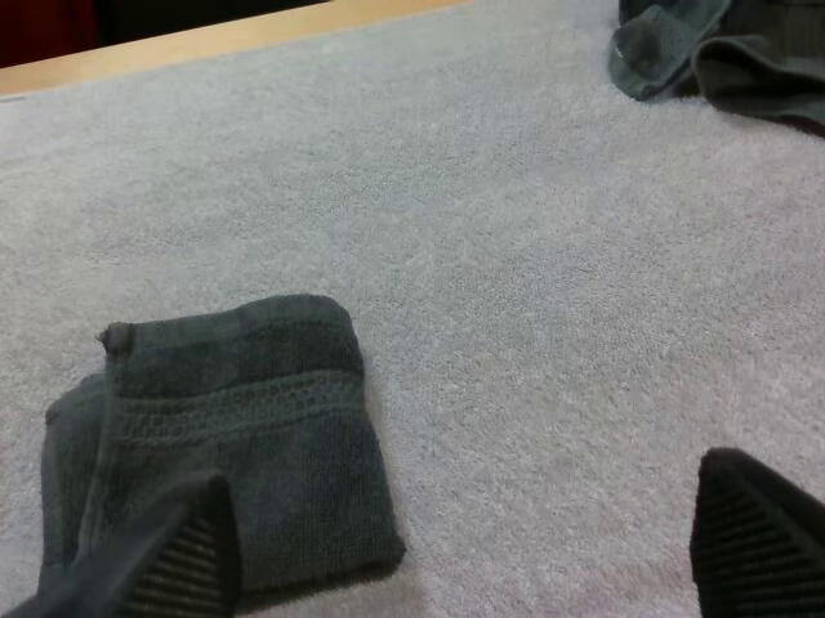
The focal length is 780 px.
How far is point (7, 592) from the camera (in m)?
0.335
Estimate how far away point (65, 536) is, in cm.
32.6
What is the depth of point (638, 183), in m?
0.478
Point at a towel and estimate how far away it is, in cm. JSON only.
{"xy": [248, 392], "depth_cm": 36.9}
